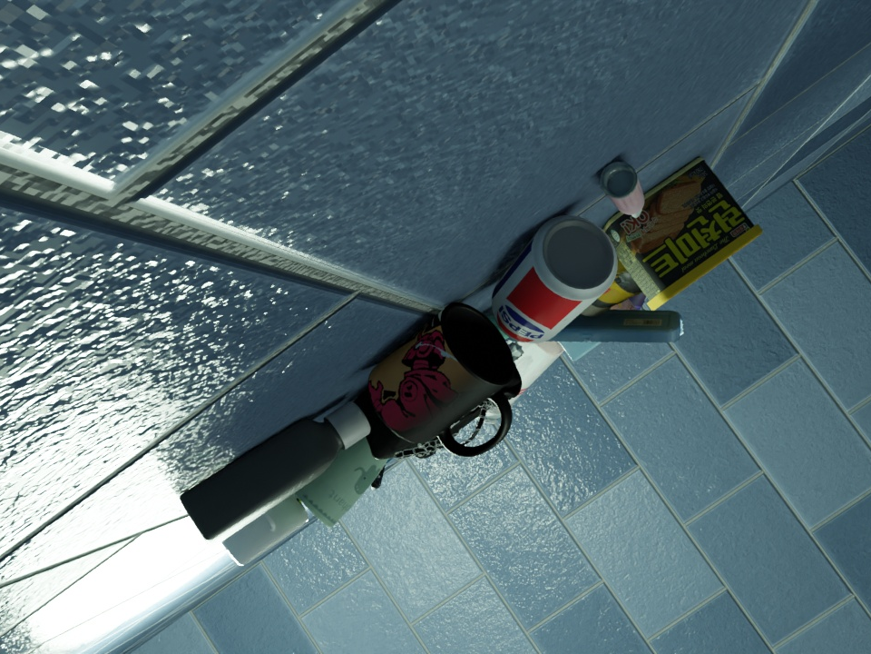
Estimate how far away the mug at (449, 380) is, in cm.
71.1
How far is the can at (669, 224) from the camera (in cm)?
86.9
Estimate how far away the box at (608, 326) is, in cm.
102.2
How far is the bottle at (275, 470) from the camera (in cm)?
75.4
